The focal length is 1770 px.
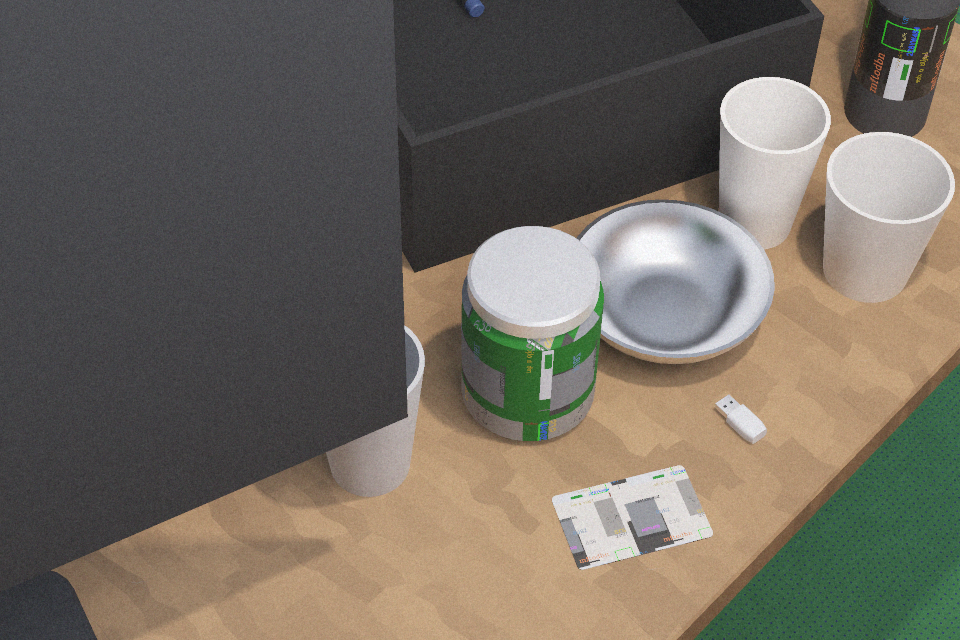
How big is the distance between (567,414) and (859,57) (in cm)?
36.1

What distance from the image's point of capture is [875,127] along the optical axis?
1.270 m

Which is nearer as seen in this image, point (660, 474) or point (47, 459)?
point (47, 459)

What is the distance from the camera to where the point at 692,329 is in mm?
1159

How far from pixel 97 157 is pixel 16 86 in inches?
2.16

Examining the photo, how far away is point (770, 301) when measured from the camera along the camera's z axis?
1133 millimetres

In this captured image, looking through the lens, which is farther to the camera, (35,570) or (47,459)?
(35,570)

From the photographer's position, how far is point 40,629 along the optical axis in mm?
1007

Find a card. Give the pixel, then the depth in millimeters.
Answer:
(631, 517), 1070 millimeters

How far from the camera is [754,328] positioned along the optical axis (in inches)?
44.04

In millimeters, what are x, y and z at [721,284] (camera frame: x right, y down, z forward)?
(161, -24, 1179)

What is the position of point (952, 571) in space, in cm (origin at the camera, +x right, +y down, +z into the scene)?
(50.3, 26.8, 188.6)

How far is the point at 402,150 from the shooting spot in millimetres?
1121

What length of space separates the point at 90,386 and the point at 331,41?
0.202 m

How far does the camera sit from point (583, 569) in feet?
3.435

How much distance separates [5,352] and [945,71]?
2.664 feet

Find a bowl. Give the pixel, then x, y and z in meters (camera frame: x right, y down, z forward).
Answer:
(678, 280), at (0.133, -0.026, 1.185)

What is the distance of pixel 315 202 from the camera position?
793 mm

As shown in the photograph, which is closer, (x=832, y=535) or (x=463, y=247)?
(x=463, y=247)
